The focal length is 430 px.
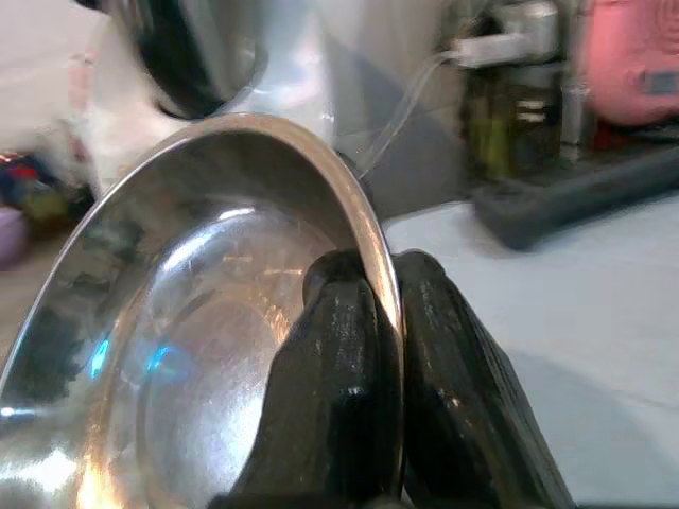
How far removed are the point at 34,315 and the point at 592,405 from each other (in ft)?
0.743

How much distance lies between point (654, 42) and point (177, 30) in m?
0.405

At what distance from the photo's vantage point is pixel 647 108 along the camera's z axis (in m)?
0.338

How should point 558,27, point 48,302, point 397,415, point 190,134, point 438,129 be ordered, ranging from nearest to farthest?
1. point 397,415
2. point 190,134
3. point 48,302
4. point 558,27
5. point 438,129

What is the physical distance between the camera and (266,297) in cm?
14.6

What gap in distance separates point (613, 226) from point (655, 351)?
5.24 inches

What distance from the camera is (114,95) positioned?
19.39 inches

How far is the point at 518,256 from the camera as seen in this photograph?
29.9cm

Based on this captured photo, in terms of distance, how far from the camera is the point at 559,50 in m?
0.427

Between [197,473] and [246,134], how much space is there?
105 millimetres

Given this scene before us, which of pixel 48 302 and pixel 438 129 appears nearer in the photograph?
pixel 48 302

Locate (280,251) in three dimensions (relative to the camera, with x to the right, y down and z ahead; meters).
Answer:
(-0.020, 0.001, 0.147)

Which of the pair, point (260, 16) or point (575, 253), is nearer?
point (575, 253)

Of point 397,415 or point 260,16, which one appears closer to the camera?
point 397,415

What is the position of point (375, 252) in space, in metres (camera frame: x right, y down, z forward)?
(0.007, 0.001, 0.081)

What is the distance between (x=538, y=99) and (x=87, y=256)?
0.440 metres

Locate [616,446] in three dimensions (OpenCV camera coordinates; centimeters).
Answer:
(10.4, 7.5, 16.1)

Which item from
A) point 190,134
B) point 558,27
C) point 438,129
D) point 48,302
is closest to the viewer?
point 190,134

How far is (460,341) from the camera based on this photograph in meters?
0.065

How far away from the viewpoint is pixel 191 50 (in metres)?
0.428

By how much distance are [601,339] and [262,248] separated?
17.2 cm

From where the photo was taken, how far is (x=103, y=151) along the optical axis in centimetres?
47.5

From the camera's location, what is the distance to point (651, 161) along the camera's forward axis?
0.301 metres
